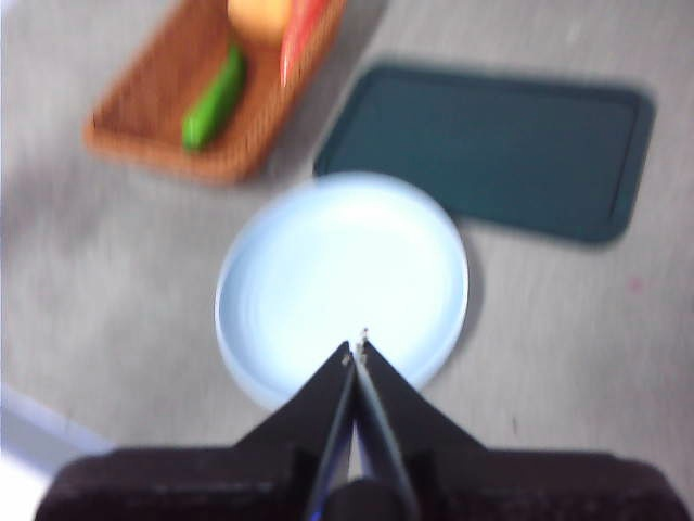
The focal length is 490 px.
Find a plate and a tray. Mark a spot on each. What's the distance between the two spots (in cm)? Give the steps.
Plate: at (336, 271), depth ≈ 41.0 cm
Tray: at (488, 147), depth ≈ 42.7 cm
Difference in the image plane ≈ 17.1 cm
Depth difference = 42.7 - 41.0 = 1.7 cm
Straight-line distance = √(difference in the image plane² + depth difference²) = √(17.1² + 1.7²) = 17.2 cm
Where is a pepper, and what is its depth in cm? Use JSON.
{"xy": [215, 98], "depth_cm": 48.3}
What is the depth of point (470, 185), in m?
0.414
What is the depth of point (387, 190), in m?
0.412
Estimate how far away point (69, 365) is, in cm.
42.6
